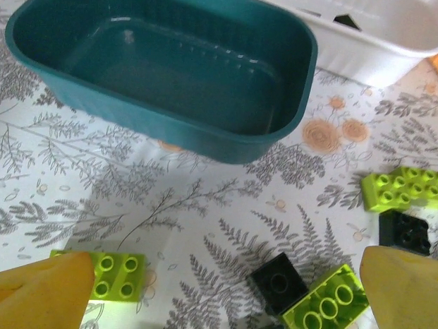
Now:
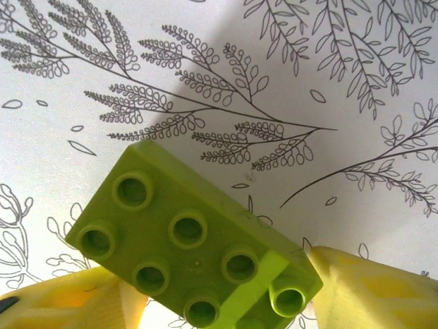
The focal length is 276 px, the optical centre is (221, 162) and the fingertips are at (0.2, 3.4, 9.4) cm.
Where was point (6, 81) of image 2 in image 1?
out of view
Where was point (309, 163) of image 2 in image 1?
[124, 228]
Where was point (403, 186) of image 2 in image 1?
[165, 223]
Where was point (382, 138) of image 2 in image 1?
[148, 209]
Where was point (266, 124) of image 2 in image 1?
[102, 220]
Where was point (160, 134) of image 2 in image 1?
[59, 239]
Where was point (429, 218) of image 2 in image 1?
[181, 232]
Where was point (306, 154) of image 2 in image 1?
[121, 225]
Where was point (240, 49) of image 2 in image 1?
[86, 199]
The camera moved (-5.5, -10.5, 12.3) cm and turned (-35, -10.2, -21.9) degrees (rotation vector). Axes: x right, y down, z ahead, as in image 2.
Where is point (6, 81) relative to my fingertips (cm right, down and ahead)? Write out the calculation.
Same point in image 1: out of view, so can't triangulate
Estimated depth ≈ 8.1 cm
Right of the camera = (x − centre x) × depth / focal length = (6 − 221) × 8.1 / 276 = -6.3 cm
Down from the camera = (y − centre y) × depth / focal length = (81 − 162) × 8.1 / 276 = -2.4 cm
From the fingertips = (right, down, depth) − fingertips = (-6.3, -2.4, 8.1) − (0.2, 3.4, 9.4) = (-6.5, -5.8, -1.3) cm
Would the fingertips close on that exact spot? no
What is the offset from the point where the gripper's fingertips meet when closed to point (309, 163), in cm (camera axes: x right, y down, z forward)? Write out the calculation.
Same point in image 1: (124, 228)
Lens distortion: small
With the camera's turn undone = (124, 228) rotated by (35, 10.2, 21.9) degrees = (187, 23)
Disparity in y = 23 − 163 = -140 px
Pixels from centre = 23 − 162 = -139 px
Depth = (focal length × move down − pixels from centre × move ahead) / disparity = (276 × (-10.5) − (-139) × 12.3) / (-140) = (-2898 − (-1709.7)) / (-140) = -1188.3 / (-140) = 8.5 cm
Right of the camera = (x − centre x) × depth / focal length = (309 − 221) × 8.5 / 276 = 2.7 cm
Down from the camera = (y − centre y) × depth / focal length = (163 − 162) × 8.5 / 276 = 0.0 cm
From the fingertips = (right, down, depth) − fingertips = (2.7, 0.0, 8.5) − (0.2, 3.4, 9.4) = (2.5, -3.4, -0.9) cm
Would the fingertips close on that exact spot? no
